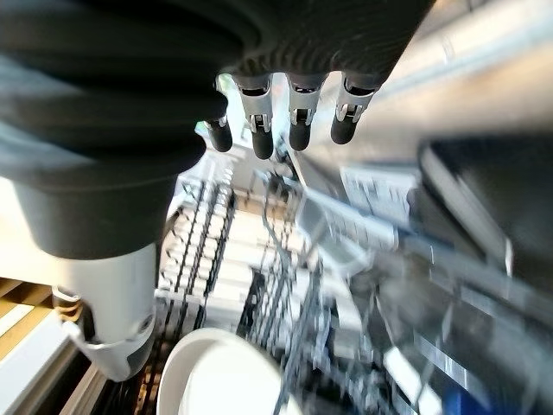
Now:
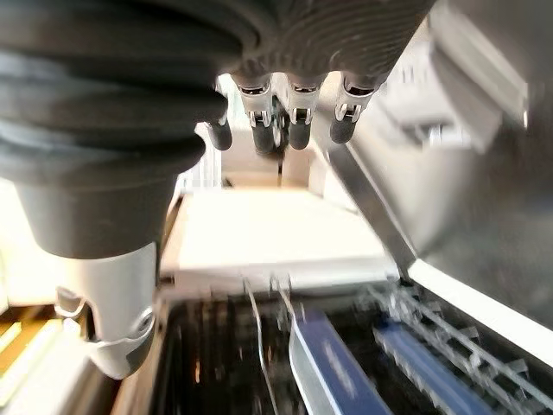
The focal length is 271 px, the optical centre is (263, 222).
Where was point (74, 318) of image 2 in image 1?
on the gripper
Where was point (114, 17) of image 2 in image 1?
on the gripper
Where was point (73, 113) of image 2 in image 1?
on the gripper
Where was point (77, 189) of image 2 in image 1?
on the gripper
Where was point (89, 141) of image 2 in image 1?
on the gripper
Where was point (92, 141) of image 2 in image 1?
on the gripper
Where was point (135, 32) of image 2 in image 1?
on the gripper
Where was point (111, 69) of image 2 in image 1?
on the gripper
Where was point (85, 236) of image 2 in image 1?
on the gripper
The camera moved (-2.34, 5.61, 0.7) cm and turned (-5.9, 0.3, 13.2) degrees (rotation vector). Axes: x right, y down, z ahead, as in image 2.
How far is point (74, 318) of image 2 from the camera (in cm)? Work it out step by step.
In image 1: it moves with the camera, so can't triangulate
Depth by eye ≈ 8.4 cm
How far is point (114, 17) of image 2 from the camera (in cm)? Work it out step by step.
In image 1: it moves with the camera, so can't triangulate
Depth by eye ≈ 4.2 cm
